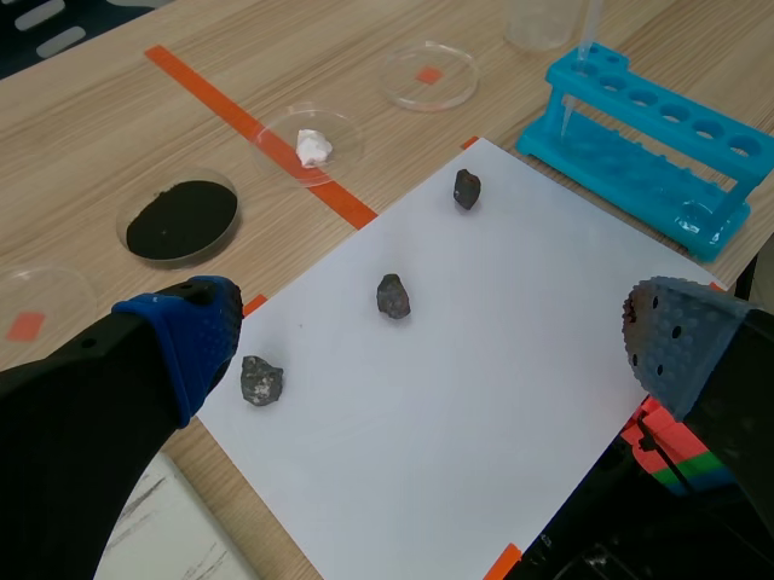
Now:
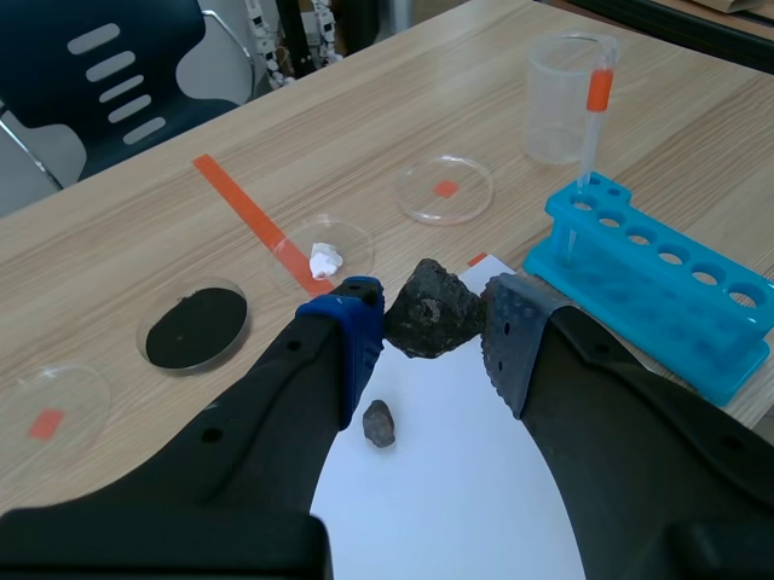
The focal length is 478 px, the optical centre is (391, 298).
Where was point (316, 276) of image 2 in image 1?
[305, 163]
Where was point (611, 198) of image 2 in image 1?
[610, 65]
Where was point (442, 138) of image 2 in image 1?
[418, 26]
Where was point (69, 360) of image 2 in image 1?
[39, 262]
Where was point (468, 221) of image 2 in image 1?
[456, 107]
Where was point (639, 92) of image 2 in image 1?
out of view
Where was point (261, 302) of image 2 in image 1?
[250, 192]
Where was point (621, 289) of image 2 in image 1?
[614, 162]
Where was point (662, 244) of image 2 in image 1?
[663, 105]
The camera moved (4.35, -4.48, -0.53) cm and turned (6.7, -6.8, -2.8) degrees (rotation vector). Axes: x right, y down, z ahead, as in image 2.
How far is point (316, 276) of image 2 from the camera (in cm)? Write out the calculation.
In image 1: (305, 163)
Lens distortion: small
Corrected for the turn = (305, 163) rotated by (-6.7, 6.8, 2.8) degrees = (369, 221)
Disparity in y = 221 - 276 = -55 px
Pixels from centre = 221 - 298 = -77 px
Depth = (focal length × move down - pixels from centre × move ahead) / disparity = (478 × (-4.48) - (-77) × (-0.53)) / (-55) = (-2141.44 - 40.81) / (-55) = -2182.25 / (-55) = 39.7 cm
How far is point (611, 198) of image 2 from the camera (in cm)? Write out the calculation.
In image 1: (610, 65)
Lens distortion: small
Corrected for the turn = (610, 65) rotated by (-6.7, 6.8, 2.8) degrees = (680, 131)
Disparity in x = 680 - 611 = 69 px
Pixels from centre = 680 - 391 = 289 px
Depth = (focal length × move right - pixels from centre × move ahead) / disparity = (478 × 4.35 - 289 × (-0.53)) / 69 = (2079.3 - (-153.17)) / 69 = 2232.47 / 69 = 32.4 cm
